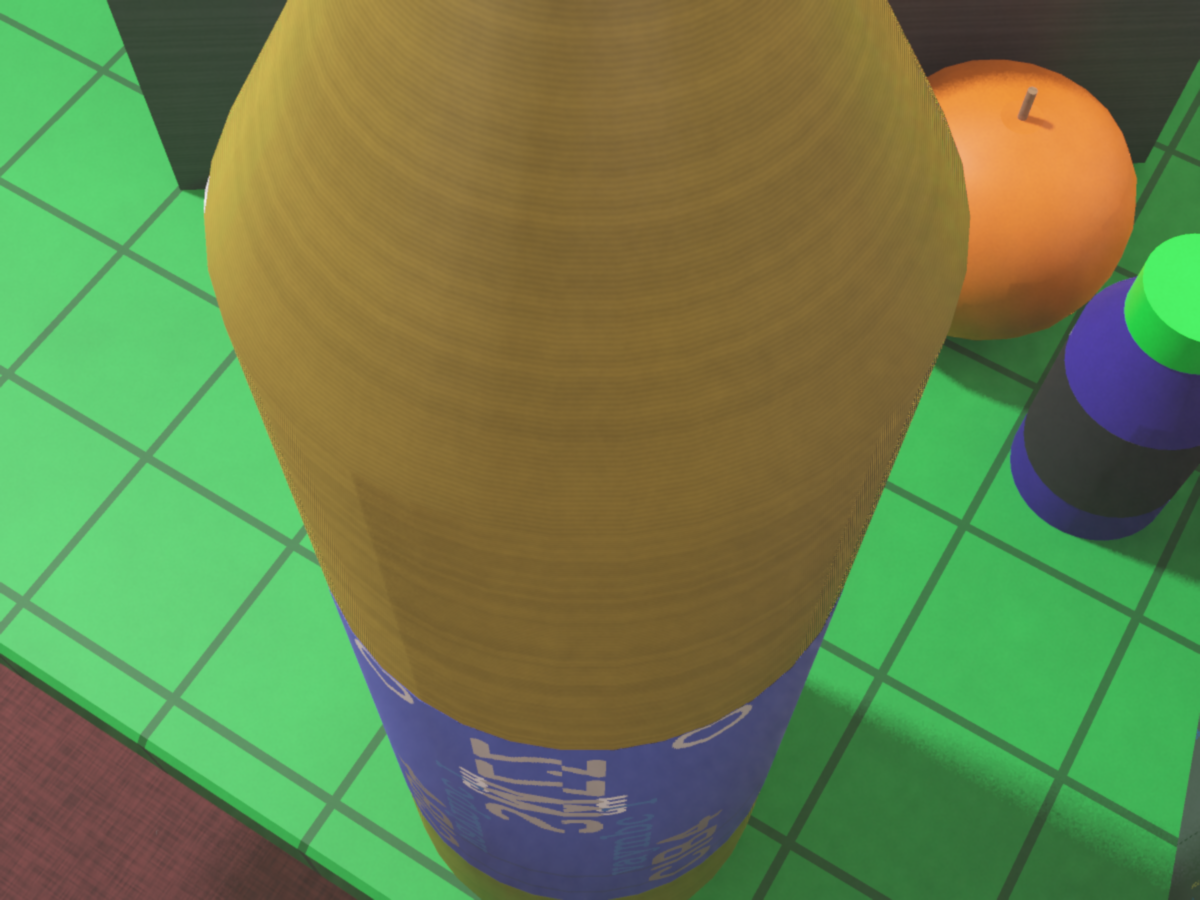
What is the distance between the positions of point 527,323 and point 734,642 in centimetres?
6.9

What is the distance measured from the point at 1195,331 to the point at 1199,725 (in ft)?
0.363

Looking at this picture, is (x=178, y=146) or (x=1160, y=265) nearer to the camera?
(x=1160, y=265)

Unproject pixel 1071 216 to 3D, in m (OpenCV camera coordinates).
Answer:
(0.120, -0.060, 0.381)

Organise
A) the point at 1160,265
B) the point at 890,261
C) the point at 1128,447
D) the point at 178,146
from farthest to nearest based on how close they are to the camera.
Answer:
the point at 178,146 → the point at 1128,447 → the point at 1160,265 → the point at 890,261

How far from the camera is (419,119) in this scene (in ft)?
0.431

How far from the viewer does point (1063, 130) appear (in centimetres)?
38.4

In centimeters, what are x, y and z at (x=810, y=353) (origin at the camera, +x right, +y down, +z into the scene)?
(2.1, -1.0, 14.7)

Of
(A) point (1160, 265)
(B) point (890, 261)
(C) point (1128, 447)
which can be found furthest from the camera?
(C) point (1128, 447)

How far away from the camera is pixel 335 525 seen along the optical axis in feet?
0.586

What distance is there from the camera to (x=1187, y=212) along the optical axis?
0.459 m

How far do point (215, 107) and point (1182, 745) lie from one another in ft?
1.032

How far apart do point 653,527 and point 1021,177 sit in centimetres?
26.0

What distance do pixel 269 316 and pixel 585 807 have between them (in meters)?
0.125

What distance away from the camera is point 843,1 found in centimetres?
13.7

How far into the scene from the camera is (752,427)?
14.9cm

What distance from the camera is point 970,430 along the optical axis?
1.388ft

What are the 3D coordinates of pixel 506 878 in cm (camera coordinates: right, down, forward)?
(-2.0, 9.1, 31.8)

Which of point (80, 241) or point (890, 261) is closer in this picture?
point (890, 261)

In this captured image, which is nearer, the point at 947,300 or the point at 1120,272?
the point at 947,300

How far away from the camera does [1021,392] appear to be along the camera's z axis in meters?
0.429

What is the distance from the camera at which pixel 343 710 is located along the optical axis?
38.3 centimetres

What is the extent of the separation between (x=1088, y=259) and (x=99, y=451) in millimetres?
273
